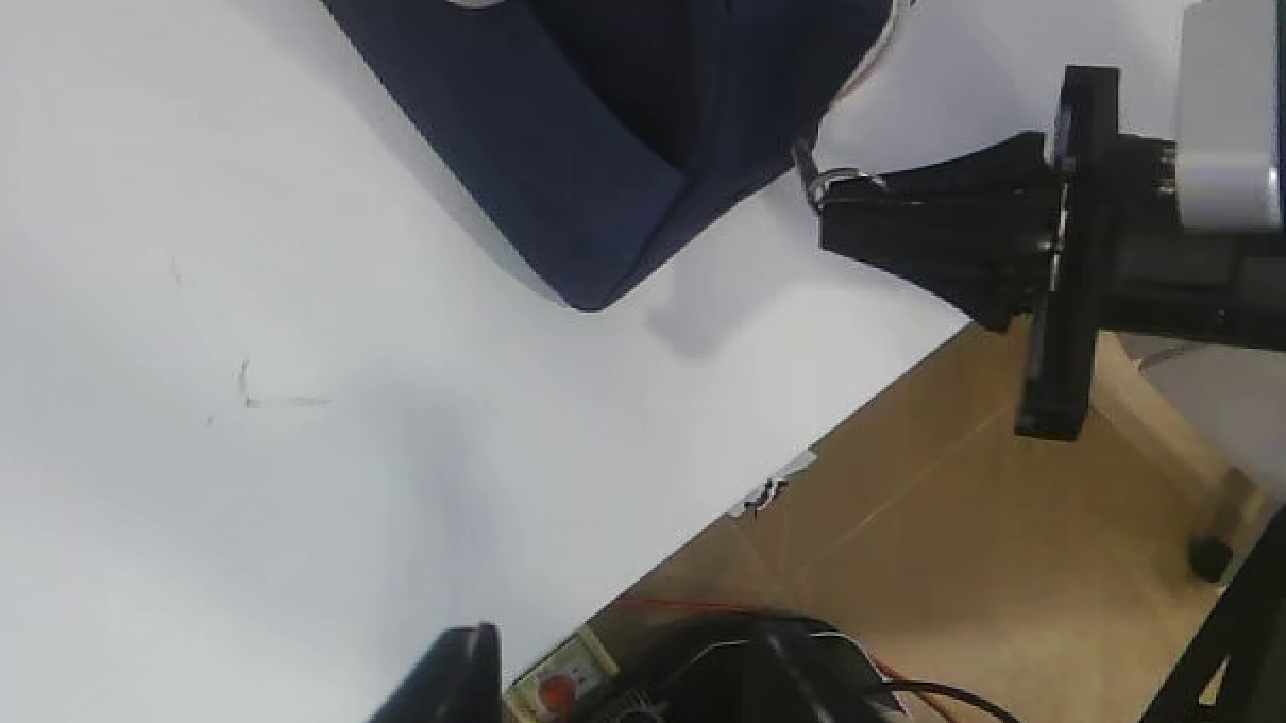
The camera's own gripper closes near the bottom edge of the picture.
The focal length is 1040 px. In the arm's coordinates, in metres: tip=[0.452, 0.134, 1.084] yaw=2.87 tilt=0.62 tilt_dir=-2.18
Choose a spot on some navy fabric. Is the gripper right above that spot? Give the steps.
Navy fabric: pixel (613, 105)
Where the gripper would land: (435, 662)
Gap right in the image ≈ 0.039 m
Gap up in the image ≈ 0.175 m
Image right, in the arm's axes = (cos(yaw), sin(yaw)) = (cos(2.87), sin(2.87)) = (-0.963, 0.268)
Image up, in the arm's axes = (-sin(yaw), cos(yaw)) = (-0.268, -0.963)
Move = gap right * image right + gap up * image up = 0.039 * (-0.963, 0.268) + 0.175 * (-0.268, -0.963) = (-0.084, -0.158) m
New position = tip + move = (0.452, 0.134) + (-0.084, -0.158) = (0.368, -0.024) m
Length of the move = sqrt((-0.084)^2 + (-0.158)^2) = 0.179 m
Lined up (within 0.02 m)? 0.179 >= 0.02, so no
